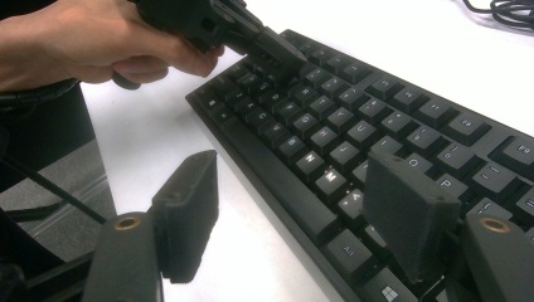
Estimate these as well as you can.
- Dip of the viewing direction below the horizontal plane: 48 deg
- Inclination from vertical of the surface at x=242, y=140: 85 deg
